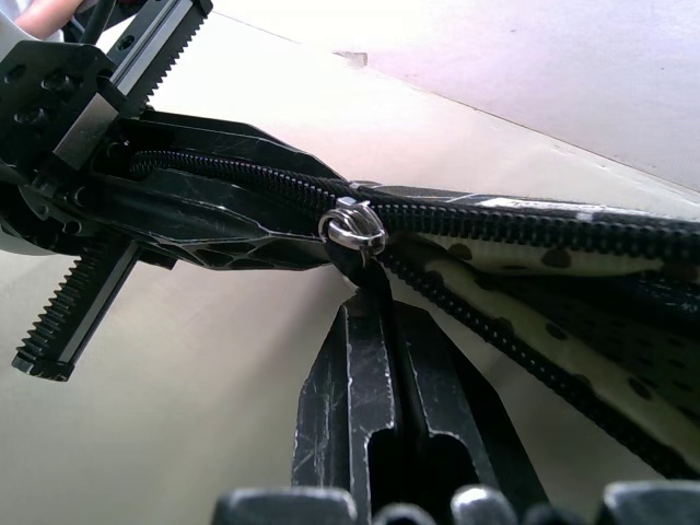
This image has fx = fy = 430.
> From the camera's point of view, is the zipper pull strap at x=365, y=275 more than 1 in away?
yes
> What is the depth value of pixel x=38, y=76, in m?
about 0.108 m
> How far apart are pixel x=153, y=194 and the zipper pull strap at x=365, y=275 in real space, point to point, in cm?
about 6.0 cm
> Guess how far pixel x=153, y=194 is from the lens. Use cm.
about 10.8 cm
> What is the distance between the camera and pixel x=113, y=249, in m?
about 0.119 m
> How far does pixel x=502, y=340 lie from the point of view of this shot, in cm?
about 7.4 cm
